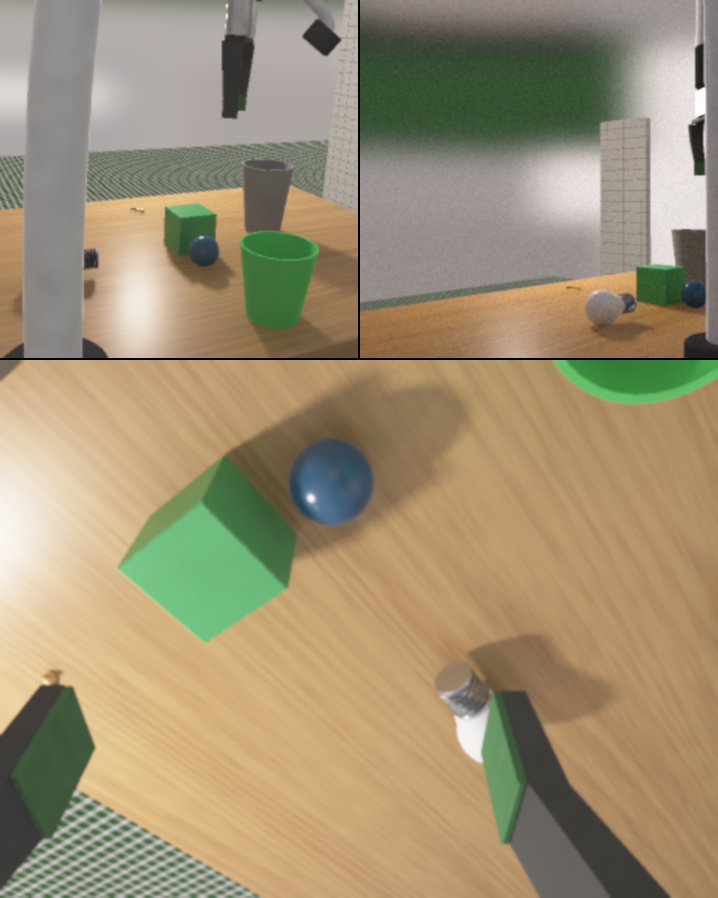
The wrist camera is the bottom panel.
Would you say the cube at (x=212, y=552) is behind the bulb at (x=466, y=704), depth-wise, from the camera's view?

Nope

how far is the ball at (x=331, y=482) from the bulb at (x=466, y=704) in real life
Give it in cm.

Approximately 15.7 centimeters

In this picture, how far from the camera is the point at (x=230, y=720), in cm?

Approximately 39.4 centimeters

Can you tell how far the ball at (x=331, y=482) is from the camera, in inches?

Approximately 9.9 inches

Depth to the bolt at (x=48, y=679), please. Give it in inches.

Approximately 14.2 inches

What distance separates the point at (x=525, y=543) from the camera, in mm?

Approximately 312 millimeters

